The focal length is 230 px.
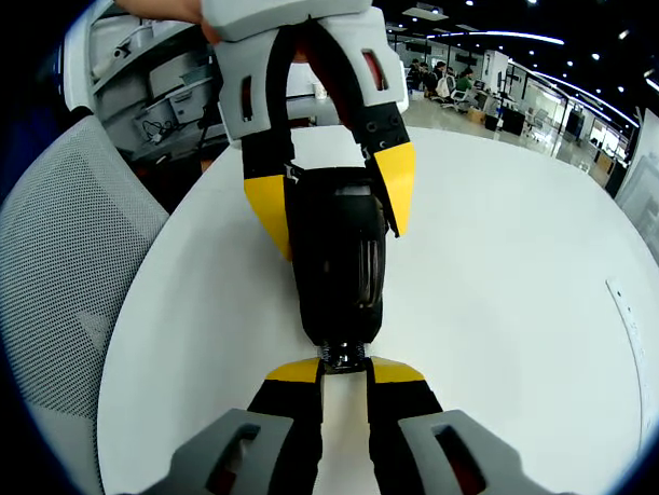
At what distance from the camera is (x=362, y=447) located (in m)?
0.088

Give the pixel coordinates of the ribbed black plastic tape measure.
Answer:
(335, 262)

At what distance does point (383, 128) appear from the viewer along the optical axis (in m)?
0.098

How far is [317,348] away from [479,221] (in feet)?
0.672

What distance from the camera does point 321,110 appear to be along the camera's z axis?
2.654ft

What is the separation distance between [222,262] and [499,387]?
238 mm

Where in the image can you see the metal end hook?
(343,357)

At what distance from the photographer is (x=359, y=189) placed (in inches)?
4.12

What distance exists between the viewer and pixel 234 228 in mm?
219

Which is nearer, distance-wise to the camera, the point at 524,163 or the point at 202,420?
the point at 202,420

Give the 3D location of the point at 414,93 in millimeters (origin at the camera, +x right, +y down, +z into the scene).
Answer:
(1898, -3540, 4100)

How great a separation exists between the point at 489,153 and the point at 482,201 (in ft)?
0.708

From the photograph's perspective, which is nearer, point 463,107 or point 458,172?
point 458,172

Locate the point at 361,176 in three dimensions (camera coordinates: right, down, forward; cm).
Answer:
(1.6, -3.6, 11.1)

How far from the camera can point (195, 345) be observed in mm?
134

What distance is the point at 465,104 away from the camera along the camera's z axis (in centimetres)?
341.1

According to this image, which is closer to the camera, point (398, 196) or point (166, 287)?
point (398, 196)

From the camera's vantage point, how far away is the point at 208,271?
182 mm

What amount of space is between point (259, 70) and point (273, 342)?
158 mm
